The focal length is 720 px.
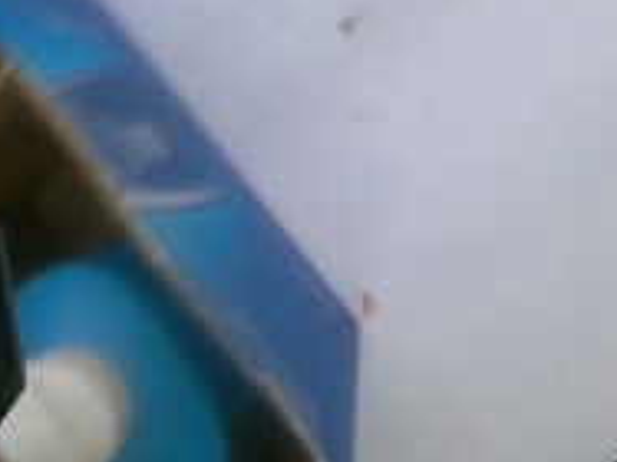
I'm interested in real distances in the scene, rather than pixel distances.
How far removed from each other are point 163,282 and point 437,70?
0.597 ft

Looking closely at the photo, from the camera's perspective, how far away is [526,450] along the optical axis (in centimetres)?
37.0

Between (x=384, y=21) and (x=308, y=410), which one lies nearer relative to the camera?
(x=308, y=410)

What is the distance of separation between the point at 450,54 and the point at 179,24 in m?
0.128

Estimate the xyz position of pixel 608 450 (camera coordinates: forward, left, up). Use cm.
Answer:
(36.8, -15.3, -11.2)

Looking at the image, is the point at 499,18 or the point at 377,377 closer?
the point at 499,18

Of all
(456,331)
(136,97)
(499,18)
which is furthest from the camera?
(456,331)

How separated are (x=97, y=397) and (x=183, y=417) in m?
0.032

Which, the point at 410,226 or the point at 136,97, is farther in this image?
the point at 410,226

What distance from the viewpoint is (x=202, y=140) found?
33.8 cm

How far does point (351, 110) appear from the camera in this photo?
1.124 ft

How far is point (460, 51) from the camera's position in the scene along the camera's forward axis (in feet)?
1.098

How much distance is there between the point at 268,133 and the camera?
0.347 metres

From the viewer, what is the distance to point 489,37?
0.333 metres

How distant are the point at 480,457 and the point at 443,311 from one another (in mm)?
81

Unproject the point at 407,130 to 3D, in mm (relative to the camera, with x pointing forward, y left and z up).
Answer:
(343, -47, 48)

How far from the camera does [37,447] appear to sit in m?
0.181

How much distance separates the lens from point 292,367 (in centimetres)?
22.9

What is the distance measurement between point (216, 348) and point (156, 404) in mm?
28

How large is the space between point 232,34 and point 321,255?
0.377ft

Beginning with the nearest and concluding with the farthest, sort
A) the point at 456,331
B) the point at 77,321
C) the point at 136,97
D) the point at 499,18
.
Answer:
the point at 77,321 < the point at 136,97 < the point at 499,18 < the point at 456,331

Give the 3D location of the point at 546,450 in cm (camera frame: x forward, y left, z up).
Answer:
(36.9, -12.2, -11.3)

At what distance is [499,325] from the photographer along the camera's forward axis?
0.358 metres
